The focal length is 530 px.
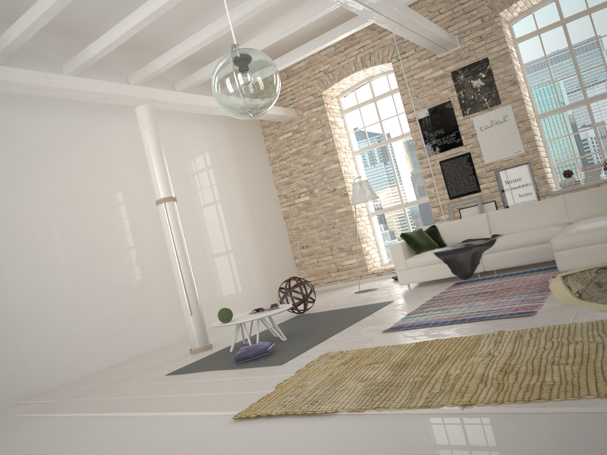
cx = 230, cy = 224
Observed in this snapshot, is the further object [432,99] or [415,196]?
[415,196]

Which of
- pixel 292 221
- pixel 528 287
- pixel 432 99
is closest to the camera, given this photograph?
pixel 528 287

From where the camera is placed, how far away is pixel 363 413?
9.37 feet

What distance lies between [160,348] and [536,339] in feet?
17.2

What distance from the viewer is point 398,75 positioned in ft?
30.5

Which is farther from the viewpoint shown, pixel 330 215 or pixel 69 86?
pixel 330 215

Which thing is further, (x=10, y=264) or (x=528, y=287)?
(x=10, y=264)

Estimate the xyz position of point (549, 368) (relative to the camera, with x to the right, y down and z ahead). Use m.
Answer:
(1.68, 0.76, 2.79)

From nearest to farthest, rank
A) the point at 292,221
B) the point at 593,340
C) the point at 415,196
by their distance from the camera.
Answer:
the point at 593,340 < the point at 415,196 < the point at 292,221

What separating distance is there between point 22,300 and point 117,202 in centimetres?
208

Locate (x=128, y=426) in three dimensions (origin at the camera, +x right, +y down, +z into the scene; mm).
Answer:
(-733, 1453, 3808)

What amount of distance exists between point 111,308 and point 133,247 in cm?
101

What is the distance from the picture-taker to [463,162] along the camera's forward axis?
28.6 feet

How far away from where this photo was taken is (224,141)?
10125mm

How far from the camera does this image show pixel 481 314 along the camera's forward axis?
4537mm

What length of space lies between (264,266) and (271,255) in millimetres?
353

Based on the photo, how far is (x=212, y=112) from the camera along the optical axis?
8912 mm

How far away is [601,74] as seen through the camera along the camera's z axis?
8.06 meters

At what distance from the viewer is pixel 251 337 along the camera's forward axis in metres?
6.42

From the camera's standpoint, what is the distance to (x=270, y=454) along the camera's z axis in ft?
8.58

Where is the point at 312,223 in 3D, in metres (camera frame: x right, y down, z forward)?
(1.65, -0.03, 10.62)

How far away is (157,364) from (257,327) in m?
1.38

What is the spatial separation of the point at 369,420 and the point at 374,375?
29.1 inches
